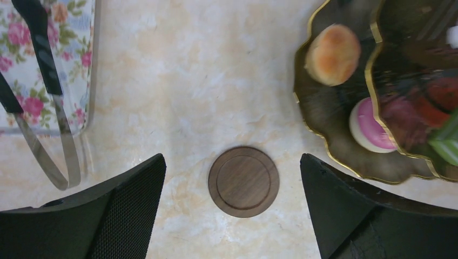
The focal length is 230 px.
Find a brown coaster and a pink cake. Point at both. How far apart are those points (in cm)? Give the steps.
Brown coaster: at (243, 181), depth ≈ 29.6 cm
Pink cake: at (371, 137), depth ≈ 26.5 cm
Difference across the image ≈ 15.5 cm
Depth difference = 29.6 − 26.5 = 3.1 cm
Distance = √(difference across the image² + depth difference²) = √(15.5² + 3.1²) = 15.8 cm
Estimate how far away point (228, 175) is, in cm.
29.6
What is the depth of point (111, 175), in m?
0.296
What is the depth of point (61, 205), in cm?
6.9
